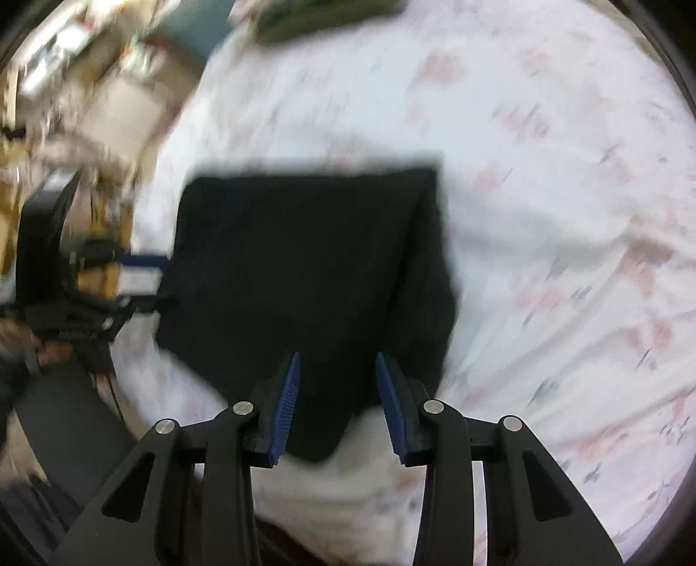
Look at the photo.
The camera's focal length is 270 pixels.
### So how far away from us is the spot at x=469, y=92 in this picture? (Unit: centimeters)
Maybe 17.4 centimeters.

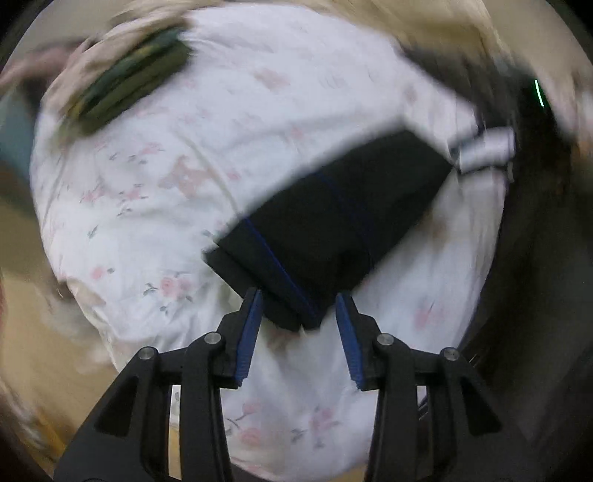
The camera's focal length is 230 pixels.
### So how far away from us is the spot at x=329, y=327 in this picture? (Unit: centimeters)
Maybe 20.7 centimeters.

